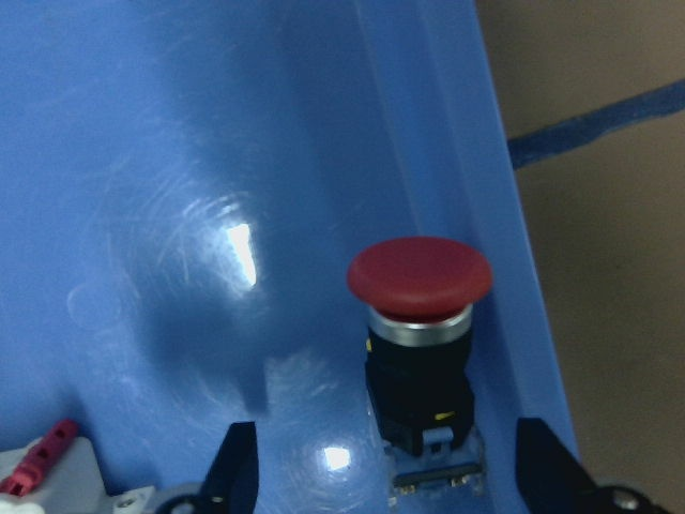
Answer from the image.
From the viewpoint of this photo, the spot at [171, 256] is 15.9 cm away.
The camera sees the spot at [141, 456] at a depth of 16.9 cm.
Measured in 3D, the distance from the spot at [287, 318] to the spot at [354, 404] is 3.9 cm.
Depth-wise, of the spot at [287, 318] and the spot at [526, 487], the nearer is the spot at [526, 487].
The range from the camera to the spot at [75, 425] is 16.3 cm.
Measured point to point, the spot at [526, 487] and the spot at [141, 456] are 12.5 cm apart.
